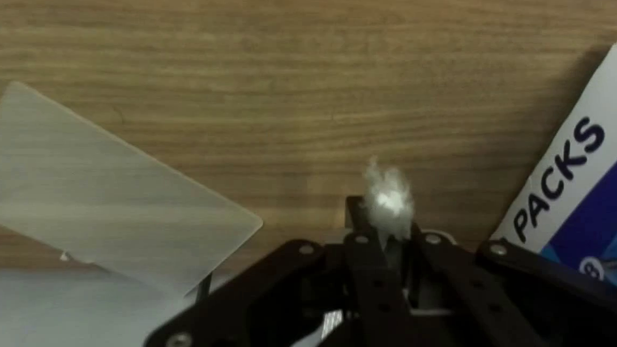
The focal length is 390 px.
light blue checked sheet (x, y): Not found
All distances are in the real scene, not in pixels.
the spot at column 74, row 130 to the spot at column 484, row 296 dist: 17.9 cm
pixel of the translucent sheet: column 110, row 188
